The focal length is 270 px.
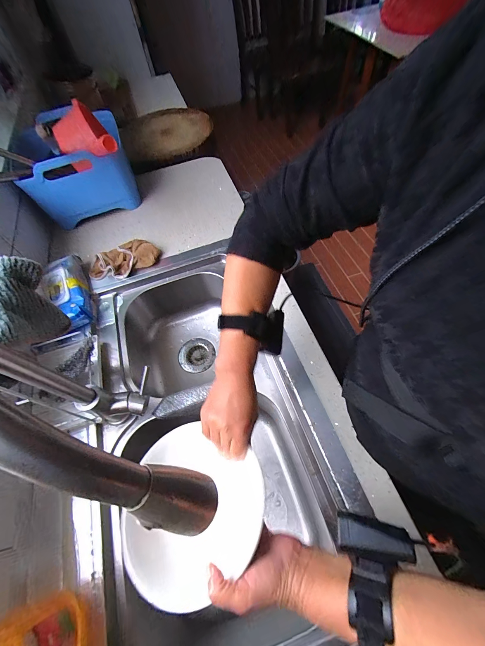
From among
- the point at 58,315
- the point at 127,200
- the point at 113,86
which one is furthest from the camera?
the point at 113,86

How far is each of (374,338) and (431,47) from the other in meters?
0.292

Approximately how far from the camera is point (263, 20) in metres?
1.859

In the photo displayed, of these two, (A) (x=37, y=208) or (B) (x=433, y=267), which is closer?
(B) (x=433, y=267)

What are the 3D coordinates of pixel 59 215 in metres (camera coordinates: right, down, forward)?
(-0.523, -0.309, 0.762)

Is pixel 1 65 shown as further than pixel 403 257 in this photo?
Yes

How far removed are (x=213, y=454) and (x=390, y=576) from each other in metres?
0.242

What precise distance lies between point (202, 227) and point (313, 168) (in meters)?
0.553

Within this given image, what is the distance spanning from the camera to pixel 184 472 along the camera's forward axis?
247mm

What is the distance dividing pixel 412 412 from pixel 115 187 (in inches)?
35.31

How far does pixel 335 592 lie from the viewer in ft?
0.833

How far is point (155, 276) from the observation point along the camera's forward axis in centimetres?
71.0

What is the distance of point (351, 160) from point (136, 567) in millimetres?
494

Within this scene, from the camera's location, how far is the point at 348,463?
17.94 inches

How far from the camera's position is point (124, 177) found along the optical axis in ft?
2.584

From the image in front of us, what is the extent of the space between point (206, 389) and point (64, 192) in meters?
0.669

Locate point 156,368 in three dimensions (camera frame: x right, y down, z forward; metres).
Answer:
(-0.244, 0.131, 0.759)

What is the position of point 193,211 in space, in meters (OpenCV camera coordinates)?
(-0.150, -0.343, 0.814)

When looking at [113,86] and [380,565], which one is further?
[113,86]

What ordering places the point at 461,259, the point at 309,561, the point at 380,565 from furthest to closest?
the point at 309,561, the point at 380,565, the point at 461,259

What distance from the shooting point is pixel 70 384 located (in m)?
0.394

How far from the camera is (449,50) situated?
0.169 meters

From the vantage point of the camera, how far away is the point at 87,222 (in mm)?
813
